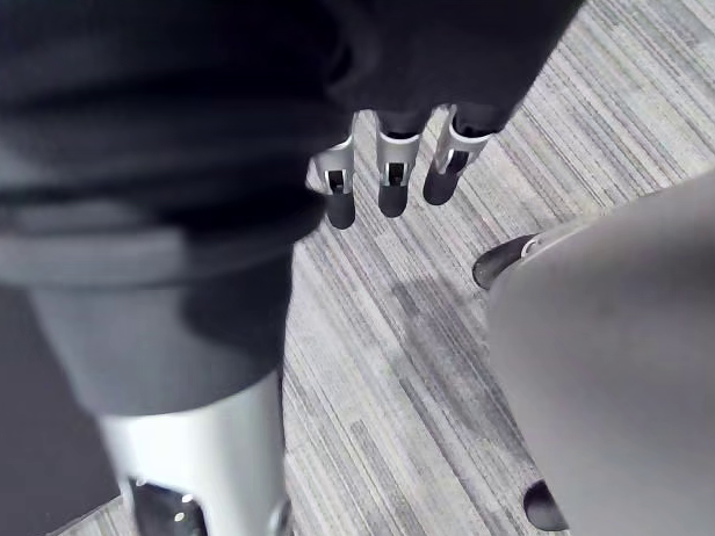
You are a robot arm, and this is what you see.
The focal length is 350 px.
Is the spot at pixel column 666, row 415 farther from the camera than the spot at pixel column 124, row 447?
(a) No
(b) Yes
(b)
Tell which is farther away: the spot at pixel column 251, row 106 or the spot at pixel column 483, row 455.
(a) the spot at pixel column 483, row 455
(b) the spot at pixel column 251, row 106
(a)
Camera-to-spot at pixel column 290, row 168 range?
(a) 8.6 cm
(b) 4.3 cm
(a)
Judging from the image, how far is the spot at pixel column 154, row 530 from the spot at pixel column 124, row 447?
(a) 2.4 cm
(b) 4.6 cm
(a)
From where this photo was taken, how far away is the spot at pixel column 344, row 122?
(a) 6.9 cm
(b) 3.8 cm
(a)
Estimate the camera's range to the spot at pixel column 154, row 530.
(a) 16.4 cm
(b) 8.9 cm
(b)
